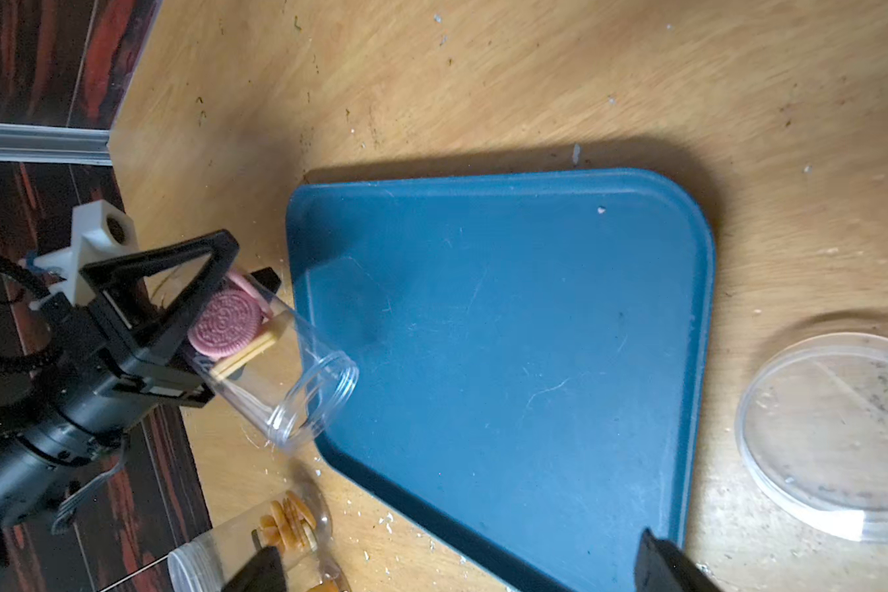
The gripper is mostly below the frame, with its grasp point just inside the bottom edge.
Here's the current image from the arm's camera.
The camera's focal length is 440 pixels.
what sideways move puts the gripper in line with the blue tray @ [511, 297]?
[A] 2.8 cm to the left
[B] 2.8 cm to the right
B

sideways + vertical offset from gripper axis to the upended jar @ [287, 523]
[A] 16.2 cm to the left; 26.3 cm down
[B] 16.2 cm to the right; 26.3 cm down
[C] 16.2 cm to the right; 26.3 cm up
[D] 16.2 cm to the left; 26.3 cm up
A

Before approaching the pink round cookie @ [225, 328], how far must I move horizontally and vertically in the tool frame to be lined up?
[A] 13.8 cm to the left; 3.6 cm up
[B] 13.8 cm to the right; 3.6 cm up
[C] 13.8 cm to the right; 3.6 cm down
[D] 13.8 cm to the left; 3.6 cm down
D

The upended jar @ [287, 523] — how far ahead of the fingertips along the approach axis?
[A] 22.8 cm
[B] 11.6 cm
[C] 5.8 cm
A

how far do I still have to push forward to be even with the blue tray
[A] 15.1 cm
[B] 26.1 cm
A

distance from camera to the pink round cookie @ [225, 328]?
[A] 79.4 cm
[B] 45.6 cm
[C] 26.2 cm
C

